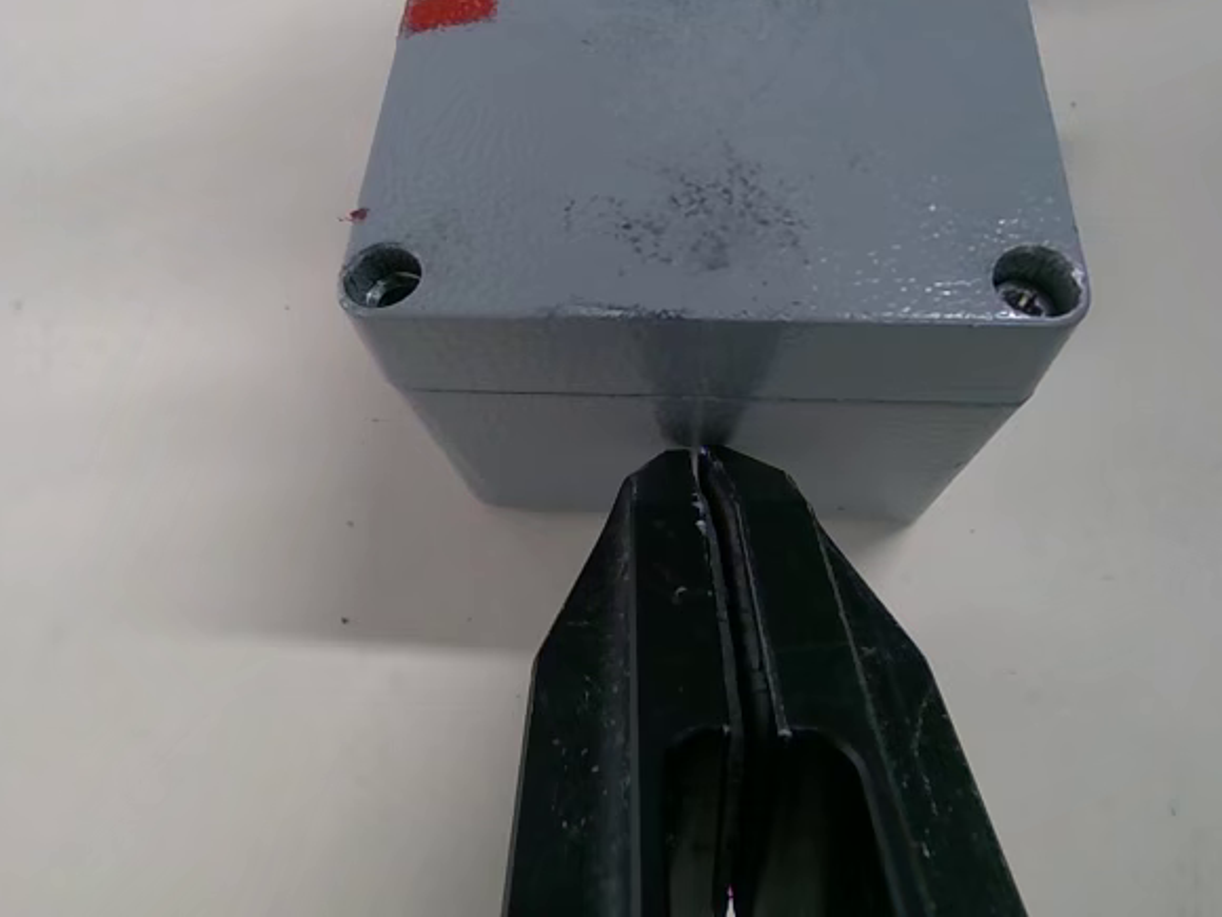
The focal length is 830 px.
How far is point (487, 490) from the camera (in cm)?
11.3
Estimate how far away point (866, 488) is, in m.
0.10
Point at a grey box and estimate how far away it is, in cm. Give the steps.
Pixel: (725, 190)
Opposite edges: (365, 211), (1071, 211)
Size in pixels = 1071 − 365 = 706 px
Real size ≈ 6.7 cm
Distance = focal length × real size ÷ size in pixels = 830 × 6.7 ÷ 706 = 7.9 cm
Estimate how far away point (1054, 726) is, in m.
0.10
